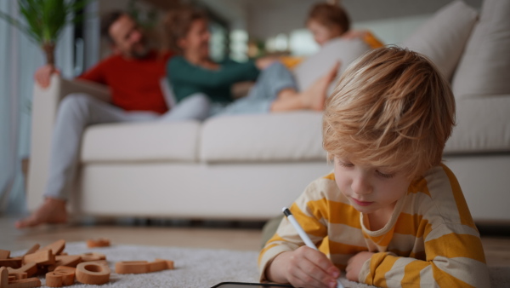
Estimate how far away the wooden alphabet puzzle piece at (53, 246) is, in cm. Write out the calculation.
Edges: (38, 250), (63, 239)
Physical span ≈ 5.8 cm
Span in the image = √((63 - 38)² + (250 - 239)²) = 27 px
Focal length ≈ 450 px
Depth = focal length · physical span / span in the image = 450 · 5.8 / 27 = 96.7 cm
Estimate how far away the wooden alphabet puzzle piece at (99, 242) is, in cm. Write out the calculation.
Edges: (86, 243), (110, 242)
Physical span ≈ 6.5 cm
Span in the image = √((110 - 86)² + (243 - 242)²) = 24 px
Depth = focal length · physical span / span in the image = 450 · 6.5 / 24 = 121.9 cm
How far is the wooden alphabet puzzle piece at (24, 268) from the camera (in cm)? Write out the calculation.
Edges: (8, 274), (37, 268)
Physical span ≈ 5.3 cm
Span in the image = √((37 - 8)² + (274 - 268)²) = 30 px
Depth = focal length · physical span / span in the image = 450 · 5.3 / 30 = 79.5 cm
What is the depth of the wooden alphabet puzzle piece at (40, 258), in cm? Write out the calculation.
Edges: (22, 259), (54, 256)
Physical span ≈ 6.0 cm
Span in the image = √((54 - 22)² + (259 - 256)²) = 32 px
Depth = focal length · physical span / span in the image = 450 · 6.0 / 32 = 84.4 cm
